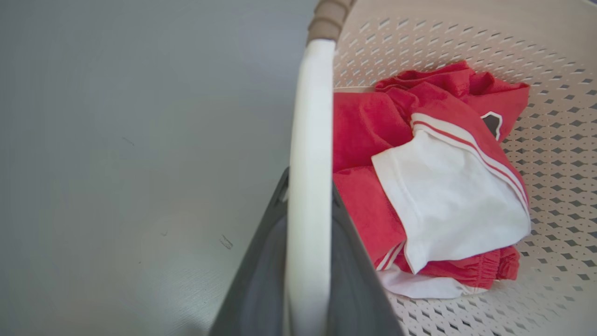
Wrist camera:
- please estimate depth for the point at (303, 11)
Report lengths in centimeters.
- That's 39.6 cm.
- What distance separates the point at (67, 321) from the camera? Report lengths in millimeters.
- Estimated at 274 mm.
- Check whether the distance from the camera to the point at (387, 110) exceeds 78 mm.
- yes
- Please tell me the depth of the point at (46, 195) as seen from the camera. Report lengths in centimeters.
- Close to 27.7 cm.
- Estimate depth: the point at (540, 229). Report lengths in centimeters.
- 20.1 cm, roughly.
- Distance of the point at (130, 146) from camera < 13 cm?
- no
